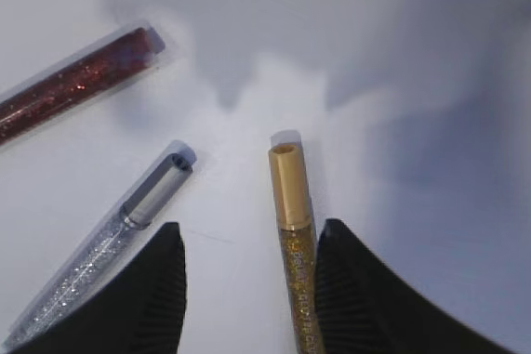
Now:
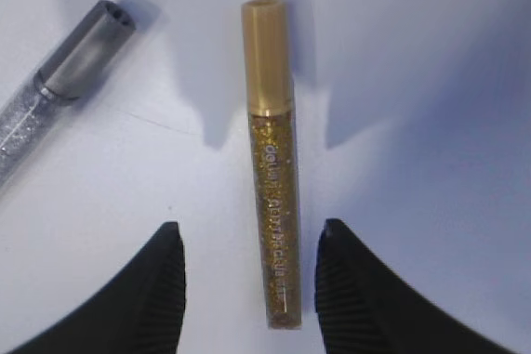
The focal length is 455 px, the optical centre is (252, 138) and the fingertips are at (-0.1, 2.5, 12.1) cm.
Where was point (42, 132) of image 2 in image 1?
[124, 250]
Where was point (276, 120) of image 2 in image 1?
[300, 232]
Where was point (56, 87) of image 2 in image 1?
[136, 218]
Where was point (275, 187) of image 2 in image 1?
[303, 284]
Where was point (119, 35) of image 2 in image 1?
[180, 178]
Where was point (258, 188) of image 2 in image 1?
[290, 285]
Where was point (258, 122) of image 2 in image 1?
[286, 234]
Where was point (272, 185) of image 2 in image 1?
[301, 283]
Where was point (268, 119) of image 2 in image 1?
[293, 232]
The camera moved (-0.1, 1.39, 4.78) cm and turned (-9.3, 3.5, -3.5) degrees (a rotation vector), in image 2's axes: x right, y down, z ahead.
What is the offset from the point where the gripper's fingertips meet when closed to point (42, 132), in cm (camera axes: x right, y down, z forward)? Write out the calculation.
Same point in image 1: (124, 250)
Lens distortion: small
With the camera's turn undone = (124, 250) rotated by (9.3, -3.5, 3.5) degrees = (93, 167)
Shift in x = 93 − 42 = 51 px
Pixels from centre = 93 − 252 = -159 px
Depth = (focal length × move right − pixels from centre × move ahead) ÷ shift = (455 × (-0.1) − (-159) × 4.78) ÷ 51 = (-45.5 − (-760.02)) ÷ 51 = 714.52 ÷ 51 = 14.0 cm
Right of the camera = (x − centre x) × depth ÷ focal length = (42 − 252) × 14.0 ÷ 455 = -6.5 cm
Down from the camera = (y − centre y) × depth ÷ focal length = (132 − 138) × 14.0 ÷ 455 = -0.2 cm
Offset = (right, down, depth) − fingertips = (-6.5, -0.2, 14.0) − (-0.1, 2.5, 12.1) = (-6.4, -2.7, 1.9) cm
Between the fingers? no
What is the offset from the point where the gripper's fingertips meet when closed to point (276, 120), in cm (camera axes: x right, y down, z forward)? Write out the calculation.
Same point in image 1: (300, 232)
Lens distortion: small
With the camera's turn undone = (300, 232) rotated by (9.3, -3.5, 3.5) degrees = (268, 158)
Shift in y = 158 − 120 = 38 px
Pixels from centre = 158 − 138 = 20 px
Depth = (focal length × move down − pixels from centre × move ahead) ÷ shift = (455 × 1.39 − 20 × 4.78) ÷ 38 = (632.45 − 95.6) ÷ 38 = 536.85 ÷ 38 = 14.1 cm
Right of the camera = (x − centre x) × depth ÷ focal length = (276 − 252) × 14.1 ÷ 455 = 0.7 cm
Down from the camera = (y − centre y) × depth ÷ focal length = (120 − 138) × 14.1 ÷ 455 = -0.6 cm
Offset = (right, down, depth) − fingertips = (0.7, -0.6, 14.1) − (-0.1, 2.5, 12.1) = (0.8, -3.1, 2.0) cm
Between the fingers? no
